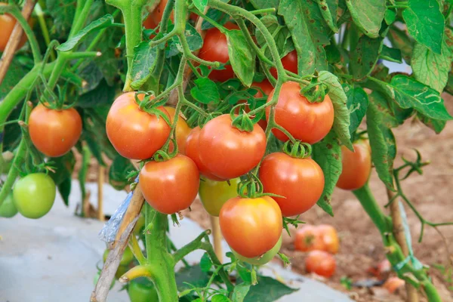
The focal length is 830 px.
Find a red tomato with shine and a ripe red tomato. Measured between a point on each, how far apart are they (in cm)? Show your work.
Red tomato with shine: pixel (230, 148), depth ≈ 77.9 cm
Ripe red tomato: pixel (135, 128), depth ≈ 79.2 cm
Difference across the image ≈ 9.3 cm
Depth difference = 79.2 − 77.9 = 1.3 cm
Straight-line distance = √(difference across the image² + depth difference²) = √(9.3² + 1.3²) = 9.4 cm
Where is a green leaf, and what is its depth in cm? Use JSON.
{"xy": [381, 141], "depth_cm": 100.7}
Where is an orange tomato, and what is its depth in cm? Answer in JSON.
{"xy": [251, 225], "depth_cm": 80.1}
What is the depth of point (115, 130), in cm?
80.6
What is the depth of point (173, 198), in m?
0.824
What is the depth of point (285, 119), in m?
0.813
